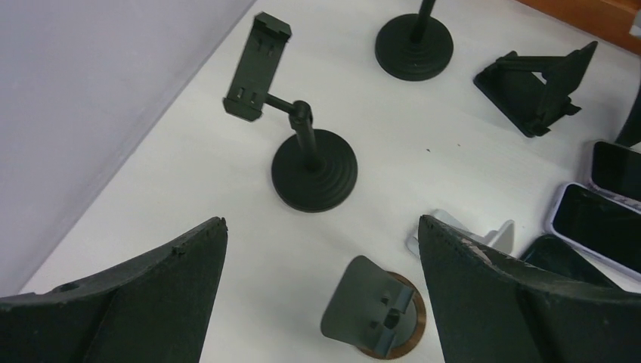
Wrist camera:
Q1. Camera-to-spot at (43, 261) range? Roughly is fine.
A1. roughly 42 cm

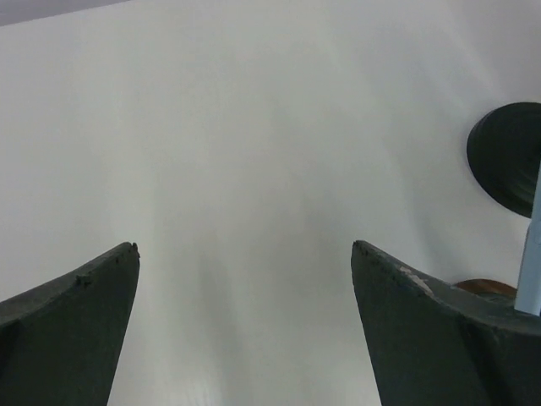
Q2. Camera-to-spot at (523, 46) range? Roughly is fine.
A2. roughly 39 cm

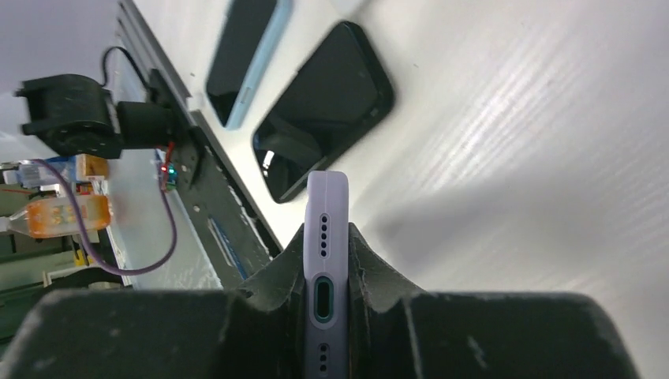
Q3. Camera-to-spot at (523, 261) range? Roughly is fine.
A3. roughly 17 cm

